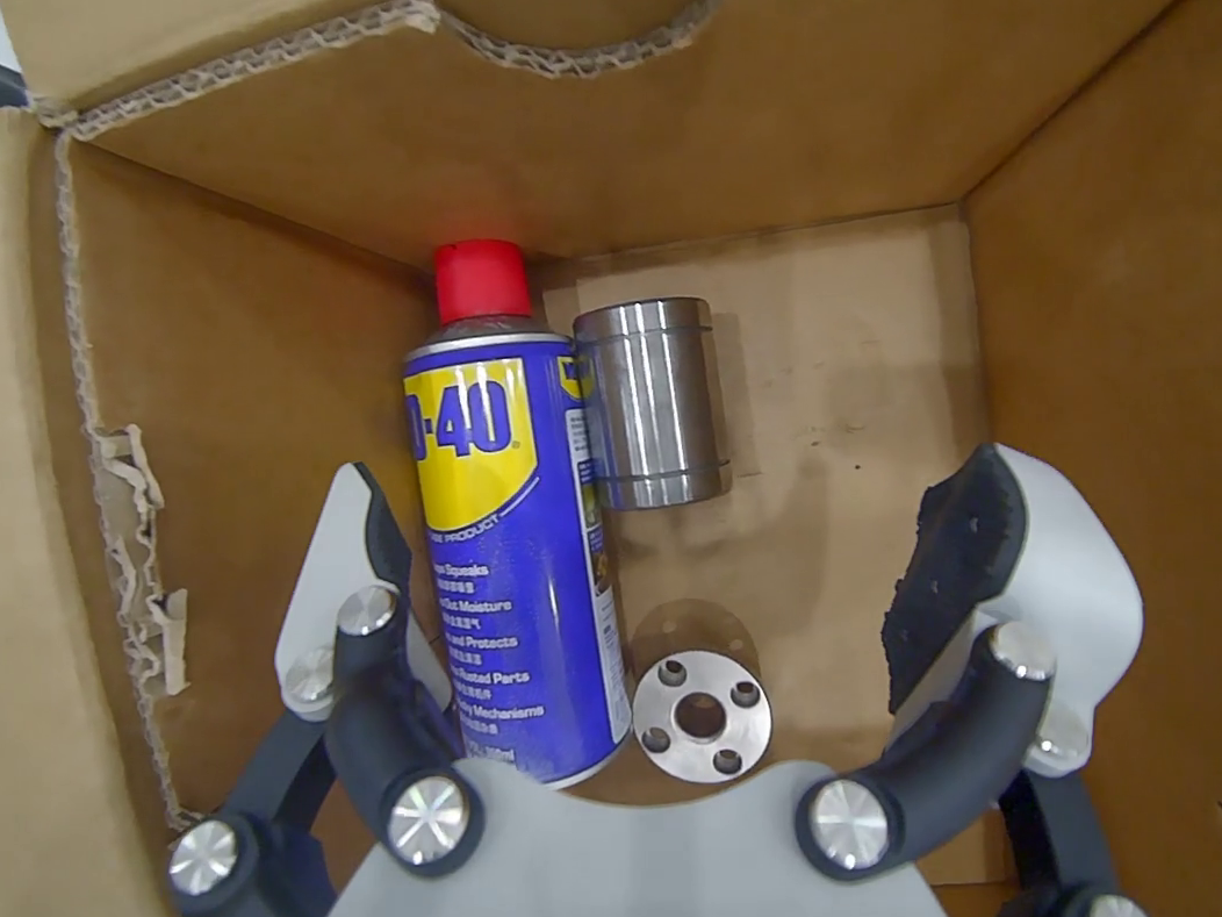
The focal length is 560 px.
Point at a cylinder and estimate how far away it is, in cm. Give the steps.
Pixel: (654, 406)
Edge pixels: (638, 300), (667, 508)
Span in pixels = sqrt((667 - 638)**2 + (508 - 300)**2) = 210 px
Physical span ~ 6.9 cm
Distance from the camera = focal length * physical span / span in pixels = 560 * 6.9 / 210 = 18.4 cm
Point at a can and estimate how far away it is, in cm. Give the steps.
Pixel: (509, 544)
Edge pixels: (425, 527), (594, 501)
Span in pixels = sqrt((594 - 425)**2 + (527 - 501)**2) = 171 px
Physical span ~ 5.7 cm
Distance from the camera = focal length * physical span / span in pixels = 560 * 5.7 / 171 = 18.7 cm
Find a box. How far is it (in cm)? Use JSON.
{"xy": [752, 138], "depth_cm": 14.1}
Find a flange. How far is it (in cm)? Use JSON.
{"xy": [701, 720], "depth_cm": 23.0}
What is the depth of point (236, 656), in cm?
13.6
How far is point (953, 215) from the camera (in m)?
0.210
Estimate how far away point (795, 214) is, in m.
0.202
